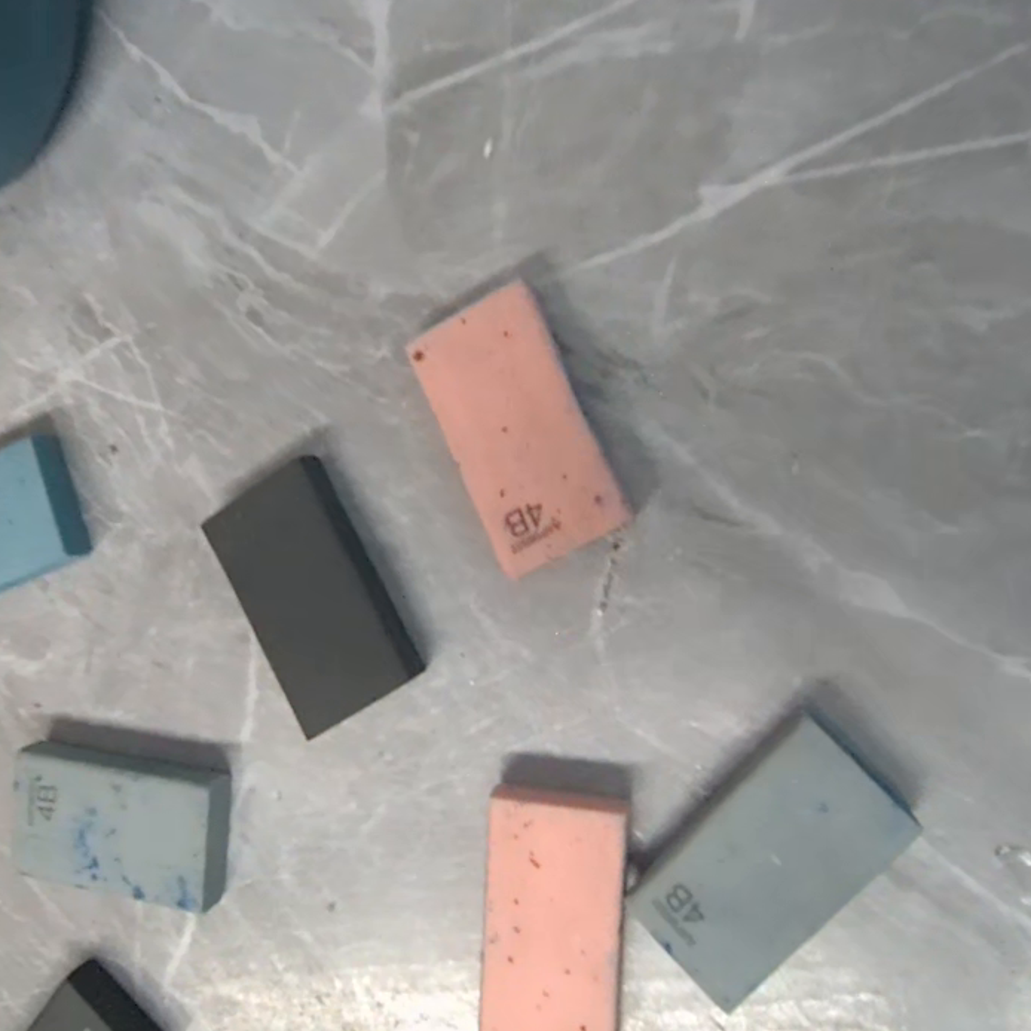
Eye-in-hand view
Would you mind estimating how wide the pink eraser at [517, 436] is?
2.4 centimeters

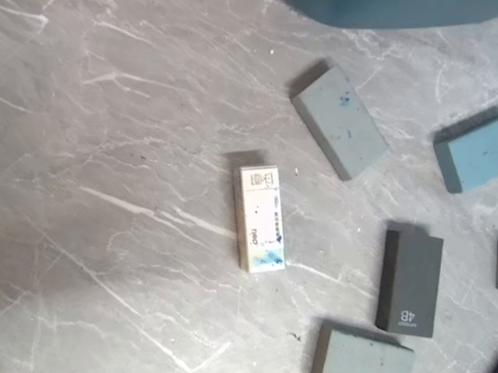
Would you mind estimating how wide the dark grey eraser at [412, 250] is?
2.7 centimeters

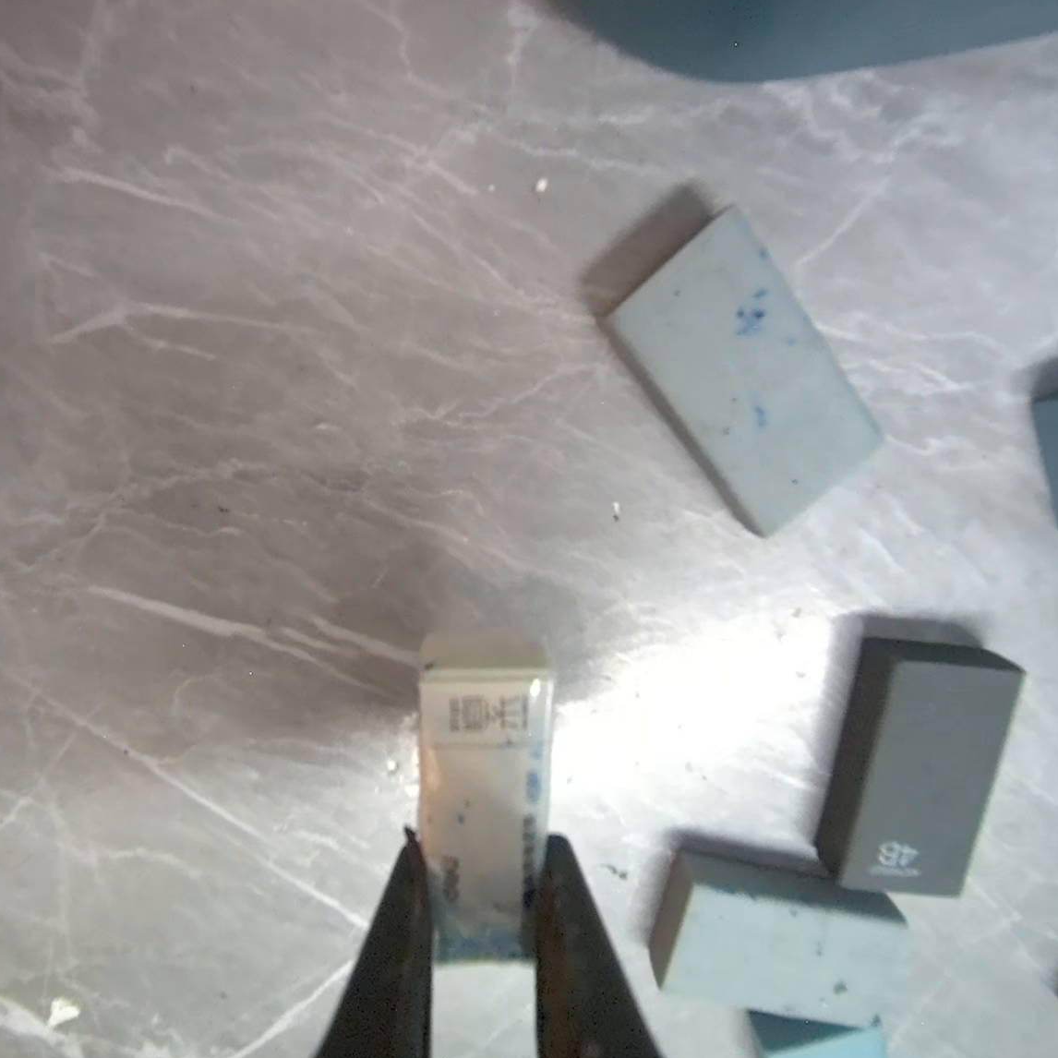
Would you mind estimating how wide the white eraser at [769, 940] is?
2.7 centimeters

